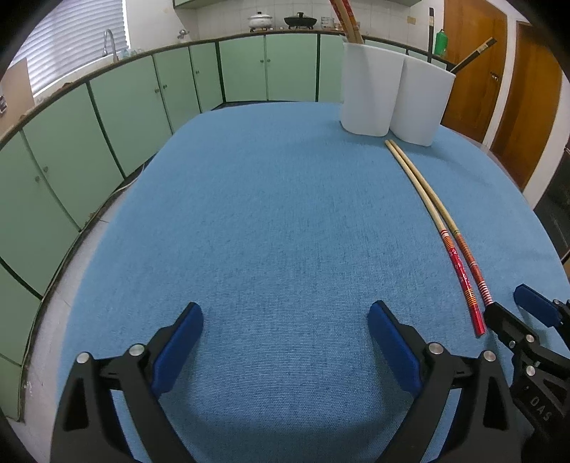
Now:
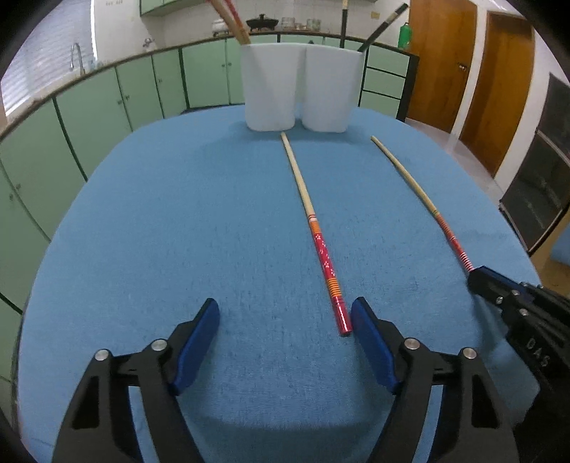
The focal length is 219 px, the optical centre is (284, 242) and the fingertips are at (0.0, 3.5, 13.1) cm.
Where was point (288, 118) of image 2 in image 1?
[385, 125]
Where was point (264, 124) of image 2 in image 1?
[361, 127]
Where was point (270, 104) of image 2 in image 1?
[373, 109]
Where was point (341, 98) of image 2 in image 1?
[435, 114]
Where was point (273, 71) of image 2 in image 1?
[381, 77]
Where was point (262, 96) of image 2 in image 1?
[367, 100]
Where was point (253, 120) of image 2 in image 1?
[349, 122]
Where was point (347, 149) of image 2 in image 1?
[440, 164]
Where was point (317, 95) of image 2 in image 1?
[412, 107]
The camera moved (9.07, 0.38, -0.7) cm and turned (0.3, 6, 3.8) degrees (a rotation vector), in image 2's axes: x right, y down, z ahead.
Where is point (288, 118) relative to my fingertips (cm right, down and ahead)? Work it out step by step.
In image 1: (385, 125)
Lens distortion: too large to triangulate
Estimated depth ≈ 25.5 cm
Right of the camera ≈ 0.4 cm
Down from the camera ≈ -16.3 cm
Offset = (right, down, depth) - fingertips = (0.4, -16.3, 25.5) - (0.0, 3.5, 13.1) = (0.4, -19.8, 12.4) cm
Between the fingers? no
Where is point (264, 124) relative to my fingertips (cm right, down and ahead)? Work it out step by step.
In image 1: (361, 127)
Lens distortion: too large to triangulate
Estimated depth ≈ 25.5 cm
Right of the camera ≈ -2.7 cm
Down from the camera ≈ -15.4 cm
Offset = (right, down, depth) - fingertips = (-2.7, -15.4, 25.5) - (0.0, 3.5, 13.1) = (-2.7, -18.9, 12.4) cm
Between the fingers? no
